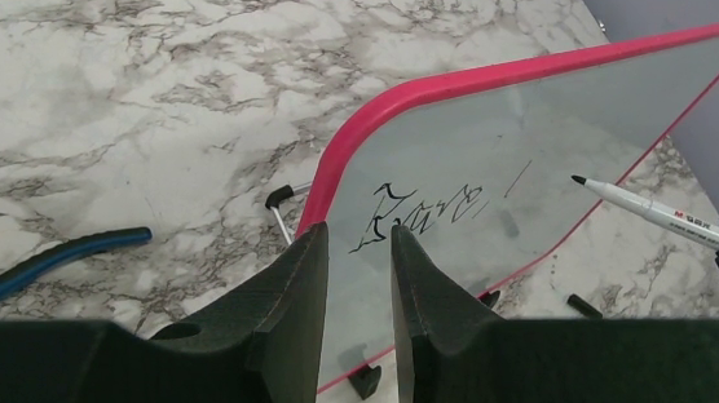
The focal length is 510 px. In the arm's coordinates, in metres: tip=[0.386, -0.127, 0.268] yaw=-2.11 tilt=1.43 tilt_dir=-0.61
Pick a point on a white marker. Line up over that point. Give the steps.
White marker: at (678, 221)
Going straight down, the gripper lands at: (204, 371)
Error right in the image ≈ 0.154 m
Error up in the image ≈ 0.035 m
Image right, in the arm's axes = (cos(yaw), sin(yaw)) = (cos(-2.11), sin(-2.11)) = (-0.513, -0.858)
Image up, in the arm's axes = (-sin(yaw), cos(yaw)) = (0.858, -0.513)
Move = error right × image right + error up × image up = 0.154 × (-0.513, -0.858) + 0.035 × (0.858, -0.513) = (-0.049, -0.150) m
Target = tip + move = (0.386, -0.127) + (-0.049, -0.150) = (0.337, -0.277) m
Length of the move = √((-0.049)² + (-0.150)²) = 0.158 m
Lined up before the move (within 0.02 m)? 0.158 ≥ 0.02, so no
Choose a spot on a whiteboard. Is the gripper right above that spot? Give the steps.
Whiteboard: at (471, 167)
Going straight down, the gripper lands at: (204, 371)
Error right in the image ≈ 0.056 m
Error up in the image ≈ 0.048 m
Image right, in the arm's axes = (cos(yaw), sin(yaw)) = (cos(-2.11), sin(-2.11)) = (-0.513, -0.858)
Image up, in the arm's axes = (-sin(yaw), cos(yaw)) = (0.858, -0.513)
Move = error right × image right + error up × image up = 0.056 × (-0.513, -0.858) + 0.048 × (0.858, -0.513) = (0.012, -0.073) m
Target = tip + move = (0.386, -0.127) + (0.012, -0.073) = (0.398, -0.200) m
Length of the move = √(0.012² + (-0.073)²) = 0.074 m
Lined up (within 0.02 m)? 0.074 ≥ 0.02, so no
